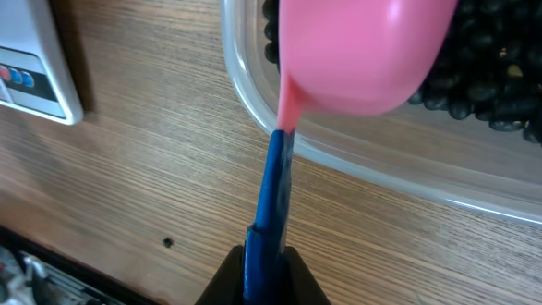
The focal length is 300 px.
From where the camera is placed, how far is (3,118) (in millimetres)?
312

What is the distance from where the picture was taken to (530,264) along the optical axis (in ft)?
0.58

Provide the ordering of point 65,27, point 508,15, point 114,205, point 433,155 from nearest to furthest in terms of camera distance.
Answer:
point 508,15, point 433,155, point 65,27, point 114,205

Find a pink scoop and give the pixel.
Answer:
(361, 41)

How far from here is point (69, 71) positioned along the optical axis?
0.24m

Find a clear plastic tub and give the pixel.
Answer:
[389, 174]

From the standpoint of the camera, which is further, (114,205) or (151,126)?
(114,205)

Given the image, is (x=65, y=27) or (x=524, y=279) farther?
(x=65, y=27)

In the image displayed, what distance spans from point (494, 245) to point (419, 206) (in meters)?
0.05

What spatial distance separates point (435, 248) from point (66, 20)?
0.994 ft

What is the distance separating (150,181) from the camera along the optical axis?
270 millimetres

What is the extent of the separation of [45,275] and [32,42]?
39.4 centimetres

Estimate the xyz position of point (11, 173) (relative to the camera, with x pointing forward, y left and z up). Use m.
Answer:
(0.366, 0.326, -0.026)

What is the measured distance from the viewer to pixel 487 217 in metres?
0.17

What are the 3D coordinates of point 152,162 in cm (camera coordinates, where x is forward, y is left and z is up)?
(25.6, 10.2, -0.8)

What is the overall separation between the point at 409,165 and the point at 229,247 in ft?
0.69

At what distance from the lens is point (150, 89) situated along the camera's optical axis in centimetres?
21.7

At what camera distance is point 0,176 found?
0.39 meters

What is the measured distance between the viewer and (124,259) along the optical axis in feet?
1.20
